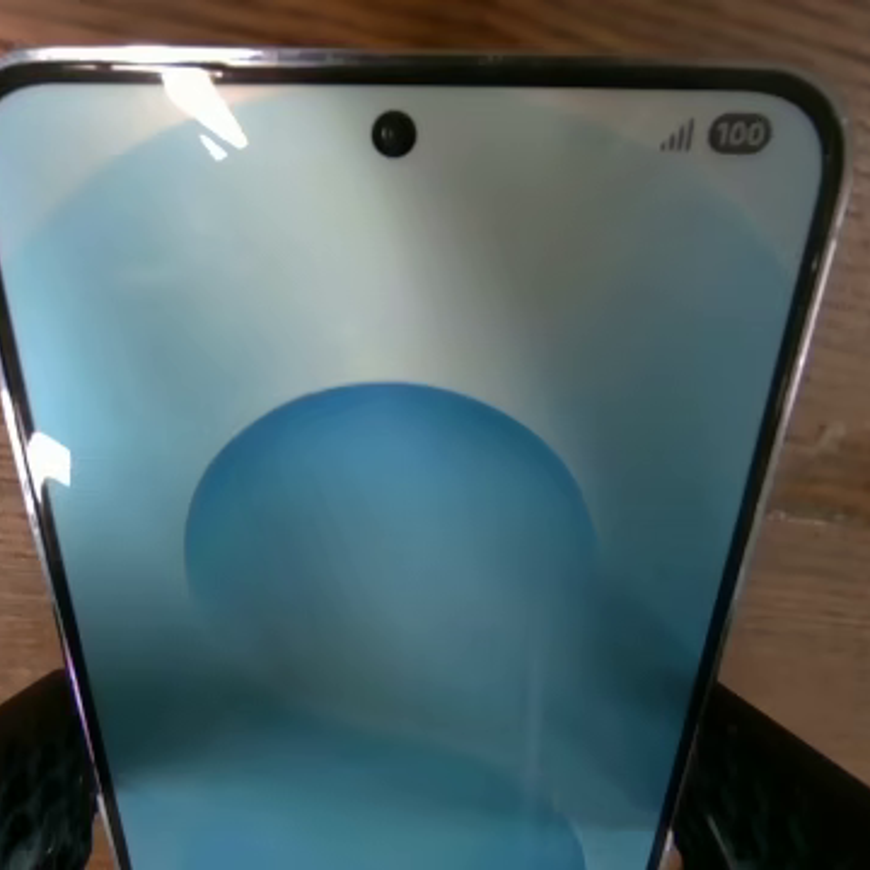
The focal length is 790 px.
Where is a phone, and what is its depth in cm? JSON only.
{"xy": [402, 291], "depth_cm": 6.2}
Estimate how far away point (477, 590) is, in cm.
7.4
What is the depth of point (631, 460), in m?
0.068
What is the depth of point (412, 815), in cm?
8.7
